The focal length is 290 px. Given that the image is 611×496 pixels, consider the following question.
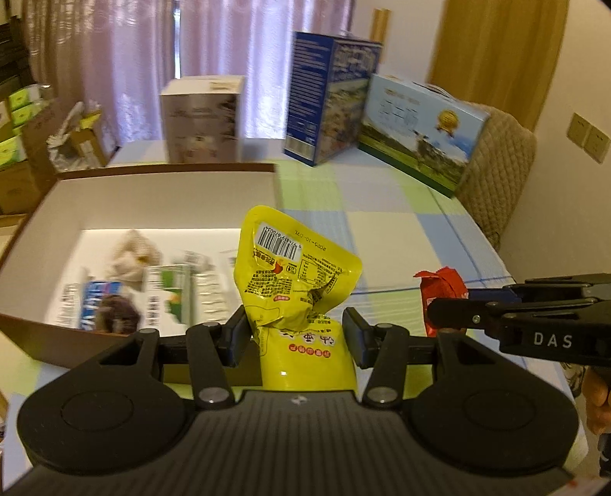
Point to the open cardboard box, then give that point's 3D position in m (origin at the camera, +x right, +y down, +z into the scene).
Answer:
[159, 199], at (-0.207, -0.069, 0.370)

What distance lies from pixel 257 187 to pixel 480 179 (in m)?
0.742

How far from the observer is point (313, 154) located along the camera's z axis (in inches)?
22.85

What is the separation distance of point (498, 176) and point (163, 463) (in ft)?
3.340

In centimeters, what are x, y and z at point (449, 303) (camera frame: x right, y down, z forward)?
(8.6, 3.3, 15.4)

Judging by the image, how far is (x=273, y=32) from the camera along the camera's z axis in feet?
3.616

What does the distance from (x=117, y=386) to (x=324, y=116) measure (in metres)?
0.556

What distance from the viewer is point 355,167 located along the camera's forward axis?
626mm

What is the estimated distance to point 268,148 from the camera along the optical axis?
0.638 metres

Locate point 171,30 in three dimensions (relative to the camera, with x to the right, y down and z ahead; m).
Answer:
(-0.636, -1.042, 0.971)

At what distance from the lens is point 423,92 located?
20.06 inches

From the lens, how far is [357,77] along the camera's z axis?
0.536 metres

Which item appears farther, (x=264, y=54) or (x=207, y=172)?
(x=264, y=54)

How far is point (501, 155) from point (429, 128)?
39.3cm

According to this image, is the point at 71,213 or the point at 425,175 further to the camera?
the point at 425,175

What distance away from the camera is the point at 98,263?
0.347m

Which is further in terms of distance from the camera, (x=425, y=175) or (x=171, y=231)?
(x=425, y=175)

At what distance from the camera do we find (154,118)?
4.303 ft
